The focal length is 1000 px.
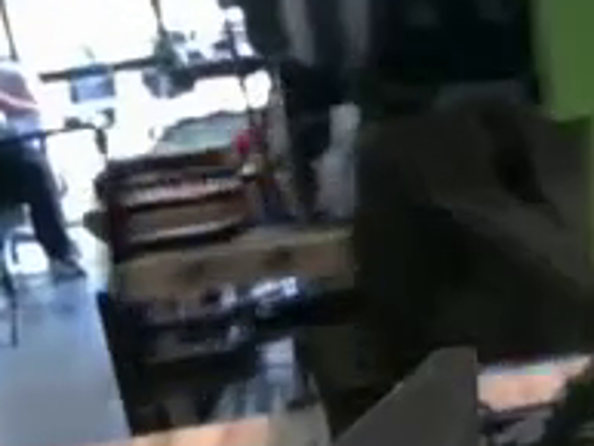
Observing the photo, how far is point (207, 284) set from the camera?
0.761 ft

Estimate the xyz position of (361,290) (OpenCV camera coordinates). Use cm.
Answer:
(1.5, 1.5, 22.8)

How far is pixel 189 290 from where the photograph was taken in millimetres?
232

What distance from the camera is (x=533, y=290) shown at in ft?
0.654

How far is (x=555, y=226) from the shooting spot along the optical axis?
0.194 metres

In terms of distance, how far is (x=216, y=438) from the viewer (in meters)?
0.895

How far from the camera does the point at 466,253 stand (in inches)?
8.19

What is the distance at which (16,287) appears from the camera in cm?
459.6

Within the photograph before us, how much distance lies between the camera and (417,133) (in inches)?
8.61

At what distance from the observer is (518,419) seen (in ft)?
2.562
